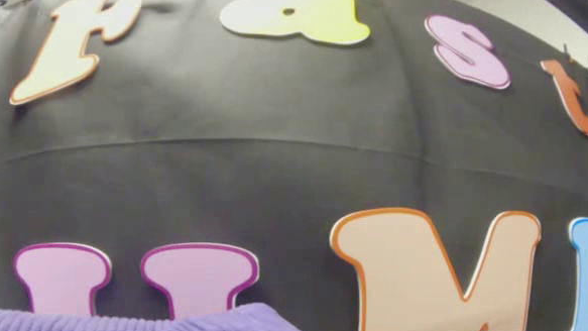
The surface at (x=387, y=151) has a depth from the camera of 0.38 meters.
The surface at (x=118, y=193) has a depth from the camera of 0.32 meters.
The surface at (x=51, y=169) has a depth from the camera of 0.32 meters.
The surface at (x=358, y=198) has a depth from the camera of 0.35 meters.
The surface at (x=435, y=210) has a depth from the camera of 0.36 meters.
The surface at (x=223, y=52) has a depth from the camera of 0.43 meters.
